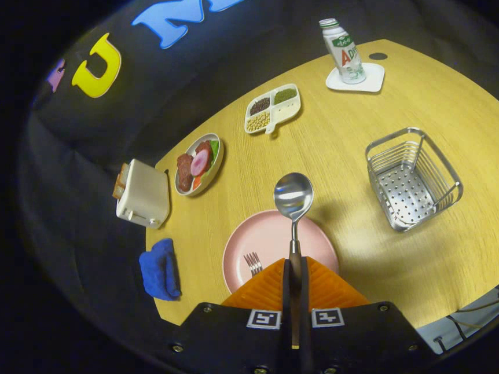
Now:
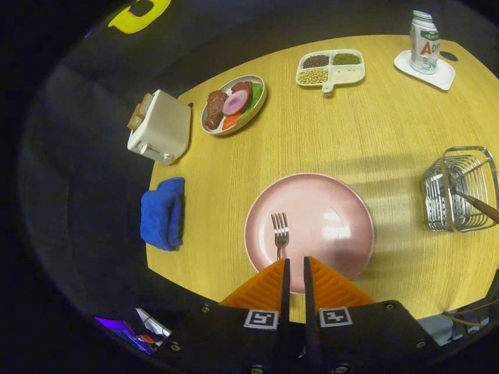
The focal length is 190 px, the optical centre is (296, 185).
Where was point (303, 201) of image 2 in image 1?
[268, 237]
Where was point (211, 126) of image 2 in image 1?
[184, 189]
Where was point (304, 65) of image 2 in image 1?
[250, 112]
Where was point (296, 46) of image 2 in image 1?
[242, 96]
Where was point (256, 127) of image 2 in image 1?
[220, 182]
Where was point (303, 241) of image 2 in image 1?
hidden
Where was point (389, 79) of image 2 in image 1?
[324, 101]
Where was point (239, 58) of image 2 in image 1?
[197, 119]
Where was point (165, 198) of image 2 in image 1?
[158, 257]
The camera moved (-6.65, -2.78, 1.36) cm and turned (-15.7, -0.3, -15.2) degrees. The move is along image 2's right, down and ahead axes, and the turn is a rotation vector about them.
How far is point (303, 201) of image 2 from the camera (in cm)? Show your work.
Match in image 1: (268, 237)
Lens distortion: too large to triangulate
Depth by eye ~ 29.0 cm
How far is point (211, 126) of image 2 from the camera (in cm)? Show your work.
Match in image 1: (184, 189)
Lens distortion: too large to triangulate
Depth by eye ~ 41.2 cm
